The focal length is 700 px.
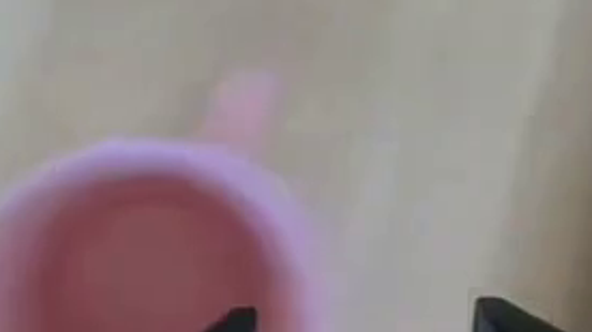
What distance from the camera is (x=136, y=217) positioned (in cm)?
25.2

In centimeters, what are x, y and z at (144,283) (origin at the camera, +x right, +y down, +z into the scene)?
(-5.4, 4.3, 25.0)

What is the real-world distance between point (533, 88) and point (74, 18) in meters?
0.175

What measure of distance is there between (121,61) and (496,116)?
0.143 m

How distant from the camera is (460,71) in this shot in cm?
27.4

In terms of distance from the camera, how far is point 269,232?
0.258 metres

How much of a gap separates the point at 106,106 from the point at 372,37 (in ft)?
0.335

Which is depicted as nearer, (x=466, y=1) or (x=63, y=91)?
(x=63, y=91)

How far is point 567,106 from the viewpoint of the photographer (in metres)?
0.278

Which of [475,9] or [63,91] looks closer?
[63,91]

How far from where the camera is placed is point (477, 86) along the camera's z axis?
0.274 metres

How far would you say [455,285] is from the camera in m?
0.265

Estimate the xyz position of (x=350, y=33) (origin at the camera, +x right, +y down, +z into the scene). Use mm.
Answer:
(21, -50, 270)

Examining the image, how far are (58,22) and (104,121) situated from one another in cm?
3.9

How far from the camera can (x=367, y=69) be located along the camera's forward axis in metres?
0.270

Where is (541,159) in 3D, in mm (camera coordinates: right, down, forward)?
(96, -2, 275)

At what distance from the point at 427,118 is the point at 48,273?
0.495 feet

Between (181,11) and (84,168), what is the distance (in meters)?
0.067

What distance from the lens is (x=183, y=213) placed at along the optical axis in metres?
0.255

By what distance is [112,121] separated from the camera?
255mm

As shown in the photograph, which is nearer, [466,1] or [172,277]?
[172,277]
